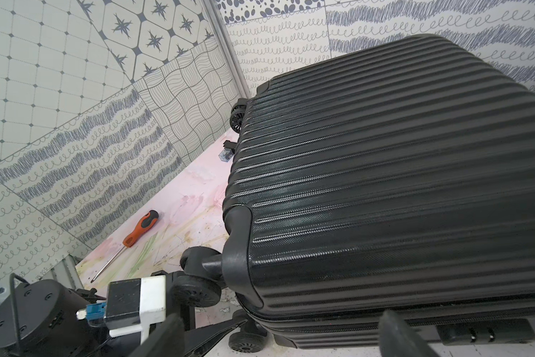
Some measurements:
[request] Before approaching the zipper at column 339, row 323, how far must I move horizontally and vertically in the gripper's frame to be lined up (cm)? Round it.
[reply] 6 cm to the right and 12 cm down
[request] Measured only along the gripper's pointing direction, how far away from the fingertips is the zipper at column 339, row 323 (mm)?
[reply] around 90 mm
